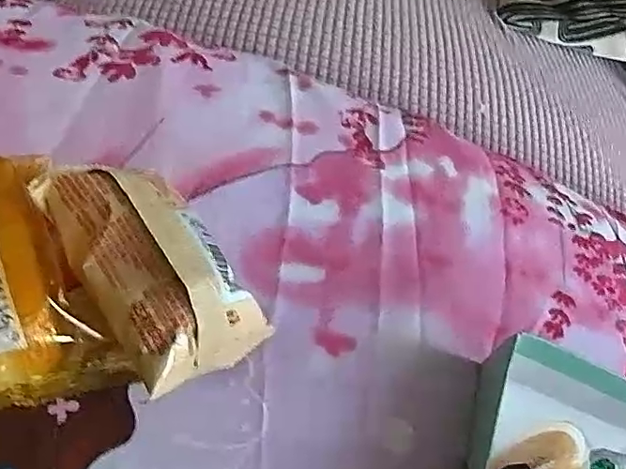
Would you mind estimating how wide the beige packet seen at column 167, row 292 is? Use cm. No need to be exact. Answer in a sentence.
Side to side, the width of the beige packet seen at column 167, row 292 is about 4 centimetres.

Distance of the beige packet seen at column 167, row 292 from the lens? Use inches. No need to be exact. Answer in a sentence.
The range from the camera to the beige packet seen at column 167, row 292 is 7 inches.

